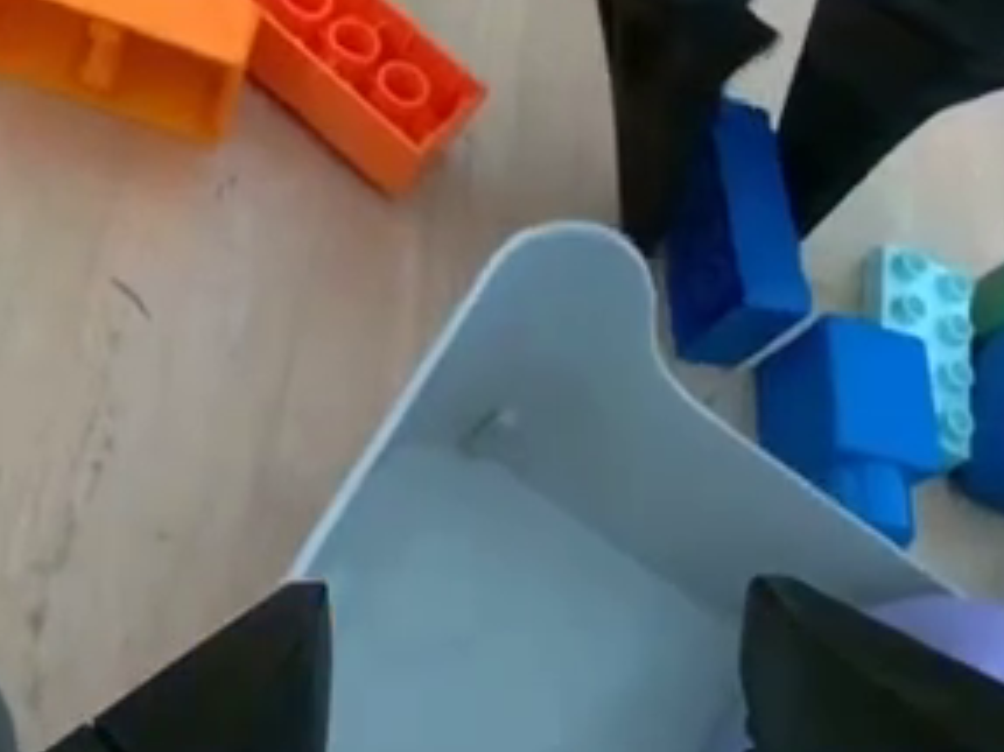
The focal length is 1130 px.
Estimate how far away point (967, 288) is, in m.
0.335
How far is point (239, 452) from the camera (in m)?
0.247
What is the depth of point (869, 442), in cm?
27.4
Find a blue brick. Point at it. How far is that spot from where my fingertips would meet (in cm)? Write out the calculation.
Where the fingertips would meet: pixel (535, 622), depth ≈ 10.9 cm
Blue brick: pixel (743, 302), depth ≈ 27.8 cm
Ahead = object depth - fingertip depth = 27.8 - 10.9 = 16.9 cm
Right of the fingertips ≈ 6.8 cm
Down from the fingertips ≈ -5.0 cm
Distance = √(ahead² + right² + down²) = √(16.9² + 6.8² + (-5.0)²) = 18.9 cm
